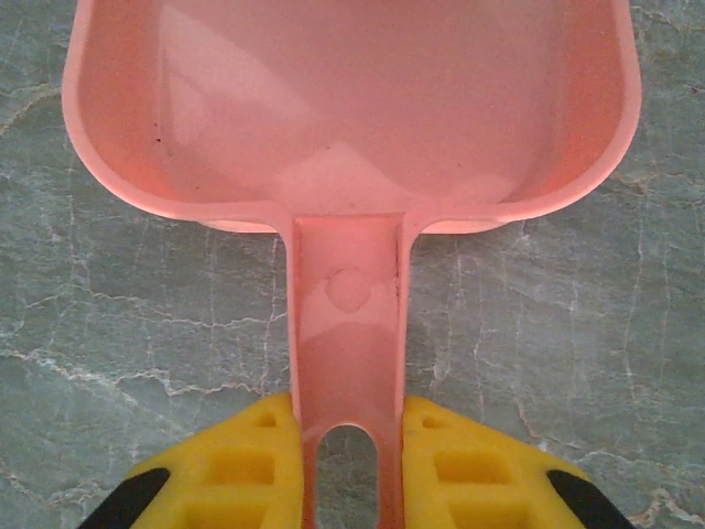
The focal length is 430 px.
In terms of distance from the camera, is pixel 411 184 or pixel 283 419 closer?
pixel 283 419

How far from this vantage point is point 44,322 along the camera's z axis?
12.5cm

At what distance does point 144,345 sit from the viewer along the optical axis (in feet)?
0.405

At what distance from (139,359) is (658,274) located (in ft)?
0.500

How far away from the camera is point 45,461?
4.72 inches

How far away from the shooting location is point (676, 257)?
0.125m

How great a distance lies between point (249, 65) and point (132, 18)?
0.034 metres

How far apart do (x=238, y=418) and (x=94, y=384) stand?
6.9 cm

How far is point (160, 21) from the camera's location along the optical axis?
134 millimetres

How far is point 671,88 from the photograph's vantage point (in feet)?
0.431

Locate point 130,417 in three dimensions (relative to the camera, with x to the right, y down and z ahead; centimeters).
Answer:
(-6.4, 4.4, 12.1)

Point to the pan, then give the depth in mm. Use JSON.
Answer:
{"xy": [353, 132], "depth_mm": 130}

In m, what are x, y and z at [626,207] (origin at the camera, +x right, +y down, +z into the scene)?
(0.080, -0.016, 0.127)

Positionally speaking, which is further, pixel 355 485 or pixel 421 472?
pixel 355 485

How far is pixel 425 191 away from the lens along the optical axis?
0.420 feet

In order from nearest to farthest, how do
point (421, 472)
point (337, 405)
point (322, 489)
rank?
point (421, 472) → point (337, 405) → point (322, 489)

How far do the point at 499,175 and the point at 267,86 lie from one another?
7.5cm

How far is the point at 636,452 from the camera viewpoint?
0.118 metres
